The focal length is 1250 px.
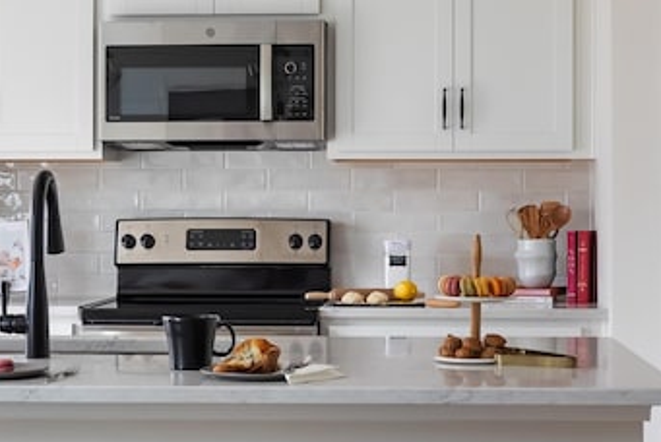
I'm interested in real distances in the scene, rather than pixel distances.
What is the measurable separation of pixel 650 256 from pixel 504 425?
1.60 metres

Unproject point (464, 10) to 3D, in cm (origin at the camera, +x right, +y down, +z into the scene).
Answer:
(43, -68, 402)

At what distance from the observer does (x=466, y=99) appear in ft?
13.2

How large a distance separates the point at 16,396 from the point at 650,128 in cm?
226

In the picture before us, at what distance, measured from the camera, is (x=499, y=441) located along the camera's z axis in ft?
7.30

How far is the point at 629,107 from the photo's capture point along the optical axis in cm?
370

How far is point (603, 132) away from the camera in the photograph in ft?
12.8

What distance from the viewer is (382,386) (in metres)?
2.01

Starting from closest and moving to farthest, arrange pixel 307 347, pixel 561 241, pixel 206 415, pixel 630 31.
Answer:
1. pixel 206 415
2. pixel 307 347
3. pixel 630 31
4. pixel 561 241

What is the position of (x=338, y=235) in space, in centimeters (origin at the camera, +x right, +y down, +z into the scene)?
(3, 5, 443)

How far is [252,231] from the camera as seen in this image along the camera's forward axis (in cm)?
432

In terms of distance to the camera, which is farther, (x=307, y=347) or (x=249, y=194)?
(x=249, y=194)

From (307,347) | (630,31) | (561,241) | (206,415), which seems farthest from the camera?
(561,241)

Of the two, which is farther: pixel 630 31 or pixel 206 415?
pixel 630 31

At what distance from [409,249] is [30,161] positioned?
4.44 ft

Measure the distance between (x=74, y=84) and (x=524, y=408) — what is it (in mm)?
2498

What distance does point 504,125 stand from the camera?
13.2 feet

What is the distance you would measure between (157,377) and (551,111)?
2187 mm

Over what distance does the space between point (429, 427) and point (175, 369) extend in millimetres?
466

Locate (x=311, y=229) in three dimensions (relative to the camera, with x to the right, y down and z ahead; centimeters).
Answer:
(-7, 3, 433)

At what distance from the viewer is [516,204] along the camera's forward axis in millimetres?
4378

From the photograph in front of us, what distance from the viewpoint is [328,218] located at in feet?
14.6

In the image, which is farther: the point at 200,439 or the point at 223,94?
the point at 223,94
